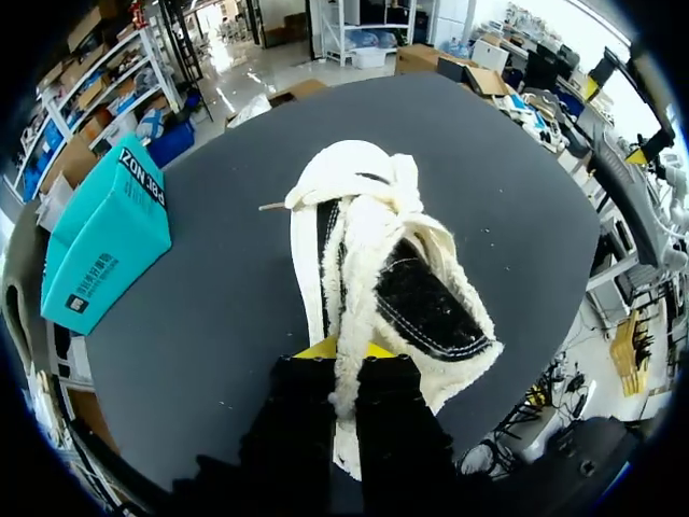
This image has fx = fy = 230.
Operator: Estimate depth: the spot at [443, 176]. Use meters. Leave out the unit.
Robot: 0.317
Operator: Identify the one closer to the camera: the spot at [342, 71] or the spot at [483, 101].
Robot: spot at [483, 101]
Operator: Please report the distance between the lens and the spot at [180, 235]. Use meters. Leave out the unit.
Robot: 0.293
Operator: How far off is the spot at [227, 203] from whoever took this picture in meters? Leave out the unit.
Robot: 0.311
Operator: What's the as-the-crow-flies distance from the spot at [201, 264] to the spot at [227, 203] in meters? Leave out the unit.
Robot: 0.103
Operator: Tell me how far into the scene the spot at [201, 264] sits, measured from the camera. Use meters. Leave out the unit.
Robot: 0.270
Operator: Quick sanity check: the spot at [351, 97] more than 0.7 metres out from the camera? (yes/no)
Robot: no
